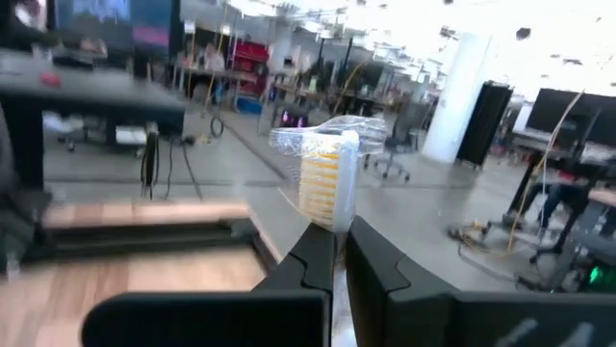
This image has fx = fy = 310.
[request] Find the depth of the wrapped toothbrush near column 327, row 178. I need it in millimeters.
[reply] 94 mm
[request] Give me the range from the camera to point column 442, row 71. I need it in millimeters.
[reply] 5159 mm
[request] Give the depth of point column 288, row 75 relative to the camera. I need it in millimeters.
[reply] 5449 mm
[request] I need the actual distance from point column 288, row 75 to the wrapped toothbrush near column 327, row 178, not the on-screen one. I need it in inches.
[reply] 221.9 in
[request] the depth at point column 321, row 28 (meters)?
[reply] 5.182 m
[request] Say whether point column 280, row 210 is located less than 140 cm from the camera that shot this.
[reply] No
